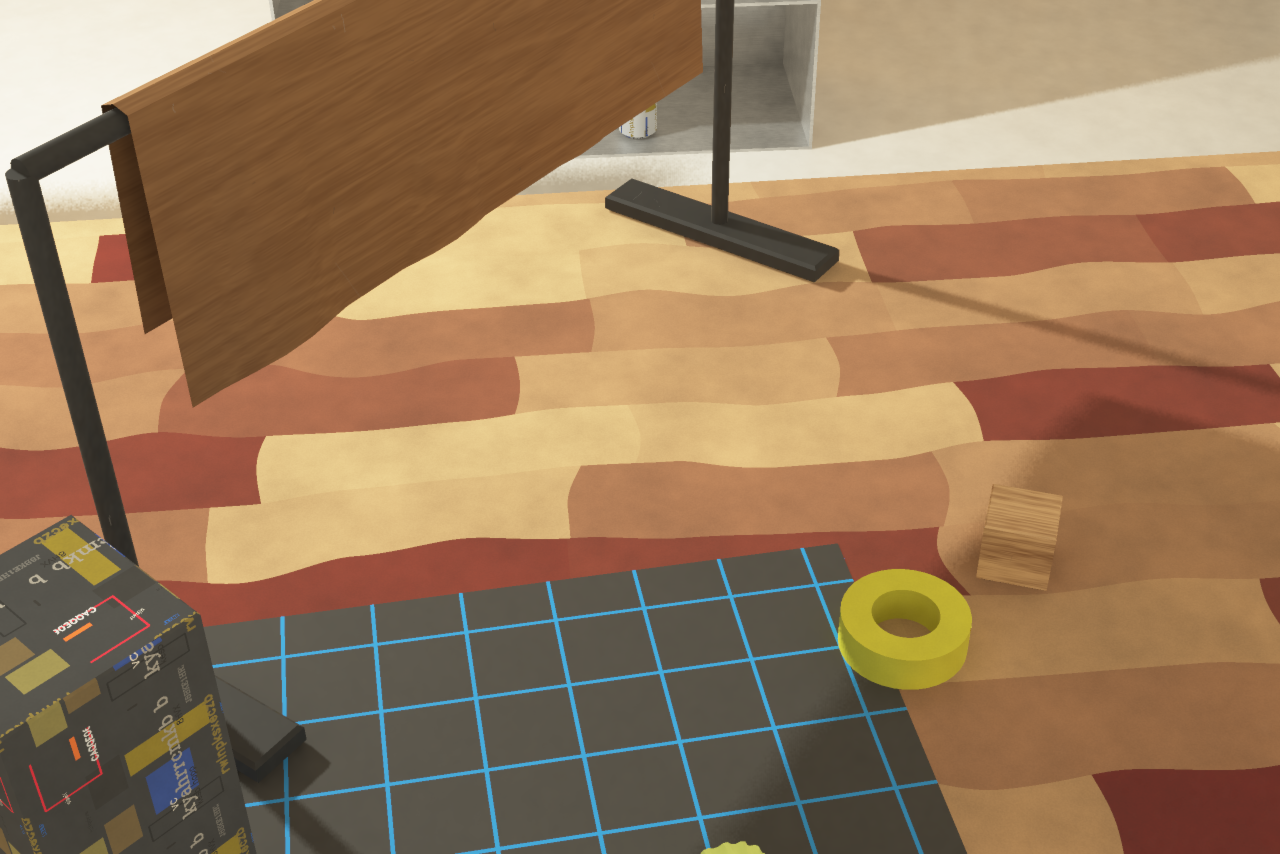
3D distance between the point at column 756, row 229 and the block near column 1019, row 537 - 335 mm
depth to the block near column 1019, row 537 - 803 mm
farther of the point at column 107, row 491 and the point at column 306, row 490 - The point at column 306, row 490
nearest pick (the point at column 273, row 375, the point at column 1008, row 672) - The point at column 1008, row 672
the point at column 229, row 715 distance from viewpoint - 742 mm
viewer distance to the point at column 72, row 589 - 518 mm
